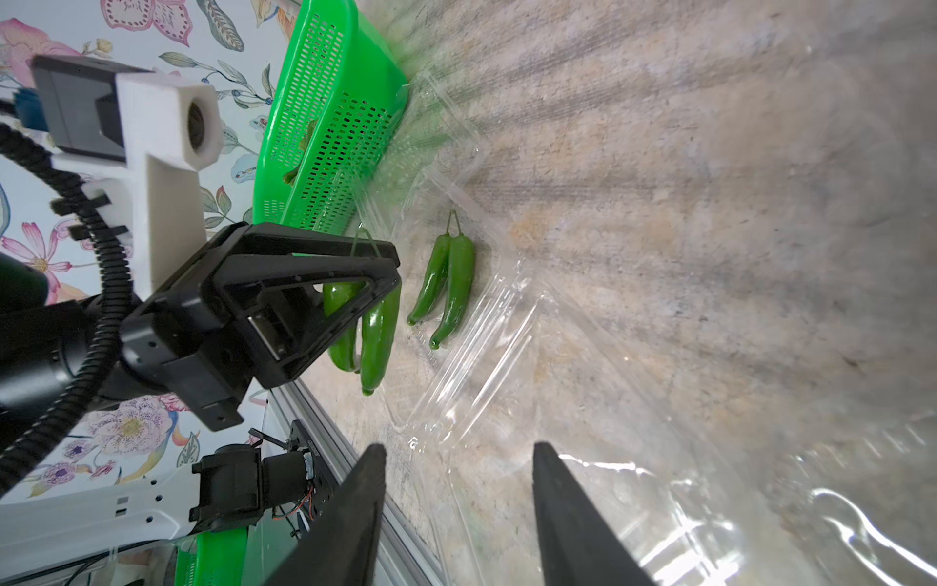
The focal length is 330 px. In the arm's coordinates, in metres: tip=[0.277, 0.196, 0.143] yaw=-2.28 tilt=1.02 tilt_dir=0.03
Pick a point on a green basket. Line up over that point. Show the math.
Green basket: at (343, 86)
Where the gripper would land: (635, 416)
Error right in the picture ≈ -0.221 m
Error up in the picture ≈ 0.284 m
Picture right, in the arm's axes = (cos(yaw), sin(yaw)) = (cos(-2.28), sin(-2.28)) = (-0.651, -0.759)
Picture up, in the arm's axes = (-sin(yaw), cos(yaw)) = (0.759, -0.651)
Move = error right × picture right + error up × picture up = -0.221 × (-0.651, -0.759) + 0.284 × (0.759, -0.651) = (0.359, -0.017) m
New position = tip + move = (0.277, 0.196) + (0.359, -0.017) = (0.636, 0.179) m
Distance to move = √(0.359² + (-0.017)²) = 0.359 m
Lined up already (within 0.02 m)? 0.359 ≥ 0.02, so no
